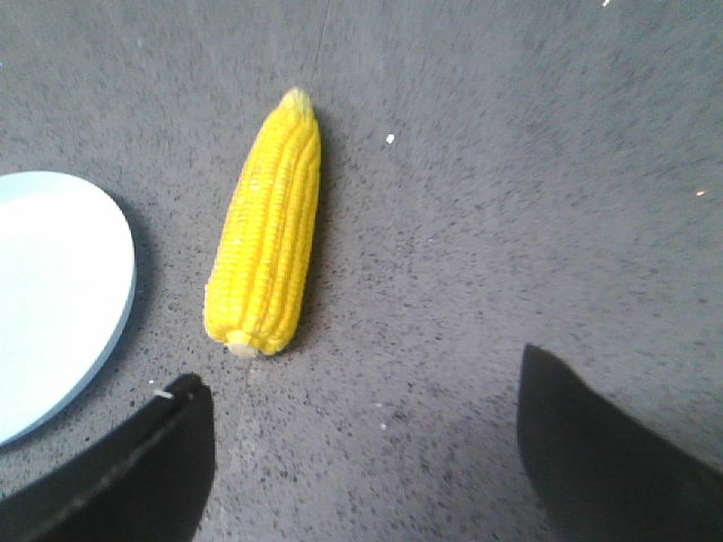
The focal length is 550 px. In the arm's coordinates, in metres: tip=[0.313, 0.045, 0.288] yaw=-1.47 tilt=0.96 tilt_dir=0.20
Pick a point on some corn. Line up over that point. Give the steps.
Corn: at (254, 288)
Spot straight below the gripper: (425, 535)
Error right in the image ~ -0.074 m
Error up in the image ~ 0.106 m
Image right, in the arm's axes = (cos(yaw), sin(yaw)) = (cos(-1.47), sin(-1.47)) = (0.101, -0.995)
Image up, in the arm's axes = (-sin(yaw), cos(yaw)) = (0.995, 0.101)
Move = error right * image right + error up * image up = -0.074 * (0.101, -0.995) + 0.106 * (0.995, 0.101) = (0.098, 0.084) m
Target = tip + move = (0.313, 0.045) + (0.098, 0.084) = (0.411, 0.129) m
Length of the move = sqrt(0.098**2 + 0.084**2) = 0.129 m
Already lined up (within 0.02 m)? 0.129 >= 0.02, so no
